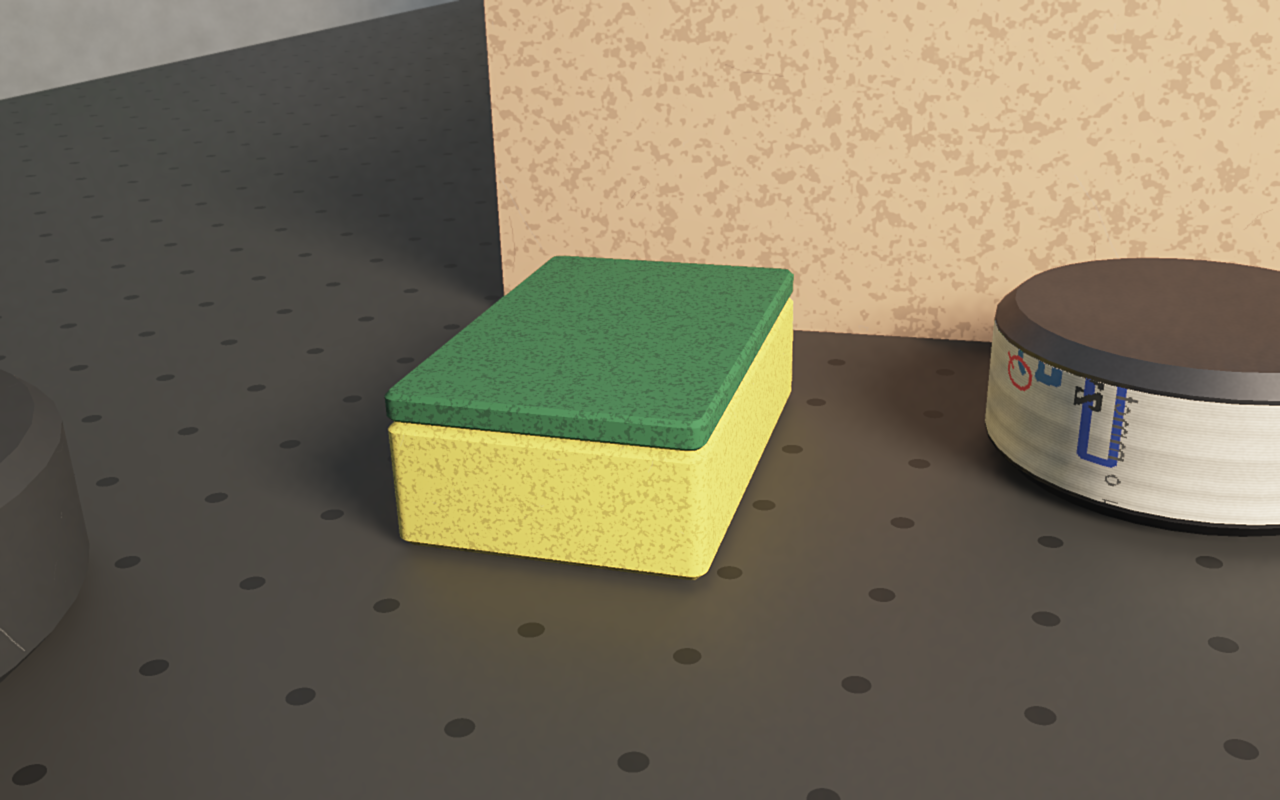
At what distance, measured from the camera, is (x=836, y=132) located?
34.3 cm

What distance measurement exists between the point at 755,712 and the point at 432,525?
0.264 ft

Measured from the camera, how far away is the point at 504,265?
38.3 cm

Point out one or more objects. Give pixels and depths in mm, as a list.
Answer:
- sponge (597, 415): 229 mm

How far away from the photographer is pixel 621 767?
0.621 feet

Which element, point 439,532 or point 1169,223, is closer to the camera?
point 439,532

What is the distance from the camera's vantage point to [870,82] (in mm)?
336

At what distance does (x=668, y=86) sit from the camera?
35.0cm

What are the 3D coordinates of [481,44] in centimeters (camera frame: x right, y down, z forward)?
(-12.9, -28.9, 101.9)

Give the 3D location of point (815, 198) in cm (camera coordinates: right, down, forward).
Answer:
(4.9, -5.7, 35.2)

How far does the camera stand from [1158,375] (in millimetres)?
241

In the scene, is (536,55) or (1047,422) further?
(536,55)

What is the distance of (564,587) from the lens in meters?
0.238

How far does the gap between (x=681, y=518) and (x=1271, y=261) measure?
194 millimetres

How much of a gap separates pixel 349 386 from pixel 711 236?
11.1 cm

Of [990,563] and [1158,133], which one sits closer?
[990,563]

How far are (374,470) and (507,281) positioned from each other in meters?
0.113

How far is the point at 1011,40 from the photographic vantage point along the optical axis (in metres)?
0.323
